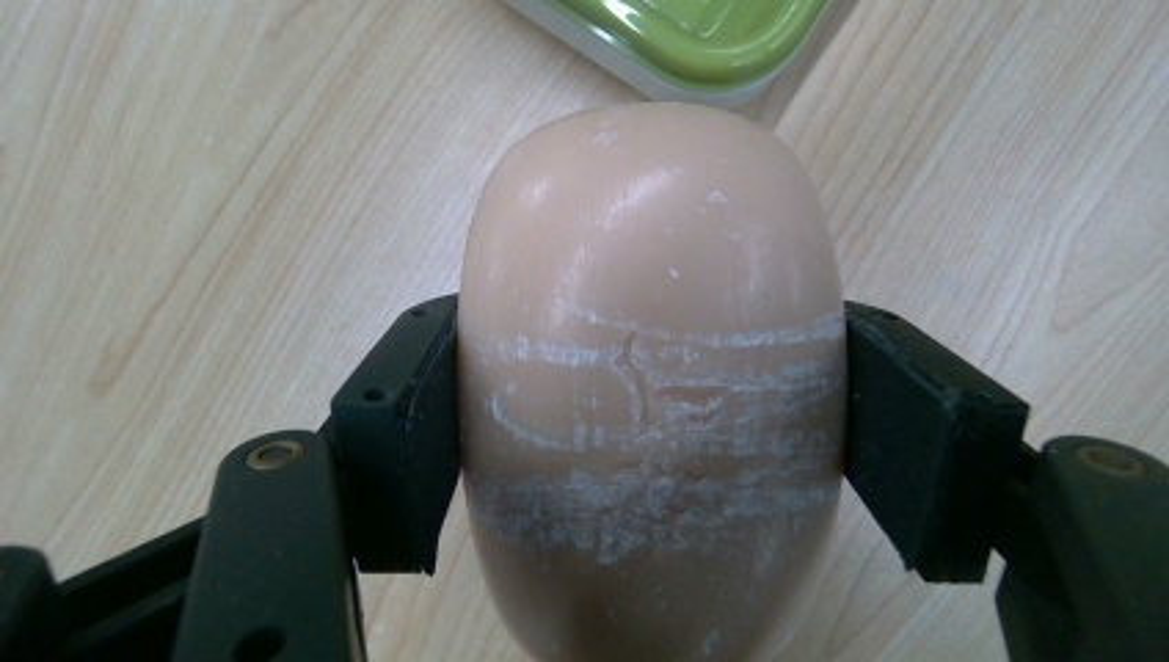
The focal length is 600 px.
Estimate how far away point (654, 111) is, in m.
0.074
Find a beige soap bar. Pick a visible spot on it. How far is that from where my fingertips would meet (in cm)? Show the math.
Where the fingertips would meet: pixel (638, 342), depth ≈ 11.2 cm
Beige soap bar: pixel (652, 313), depth ≈ 6.7 cm
Ahead = object depth − fingertip depth = 6.7 − 11.2 = -4.5 cm
Right of the fingertips ≈ -0.2 cm
Down from the fingertips ≈ -0.4 cm
Straight-line distance = √(ahead² + right² + down²) = √((-4.5)² + (-0.2)² + (-0.4)²) = 4.5 cm
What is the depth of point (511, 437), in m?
0.072
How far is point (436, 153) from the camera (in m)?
0.164
